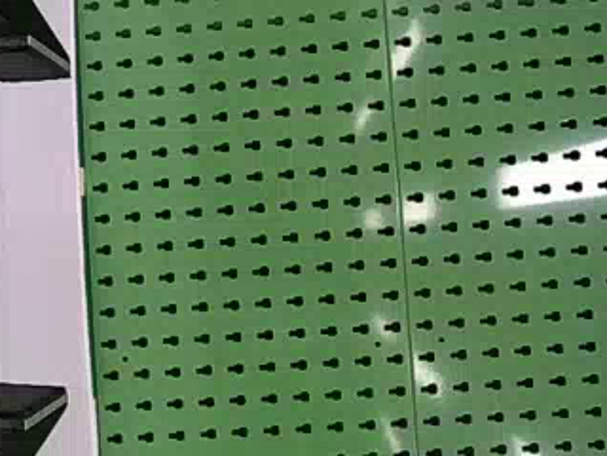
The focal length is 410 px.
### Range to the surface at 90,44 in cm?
60.2

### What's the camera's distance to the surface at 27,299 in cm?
47.2

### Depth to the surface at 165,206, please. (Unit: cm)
59.4

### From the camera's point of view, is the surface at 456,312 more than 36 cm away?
Yes

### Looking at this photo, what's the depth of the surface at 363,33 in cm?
62.4

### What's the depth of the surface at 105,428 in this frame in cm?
57.5

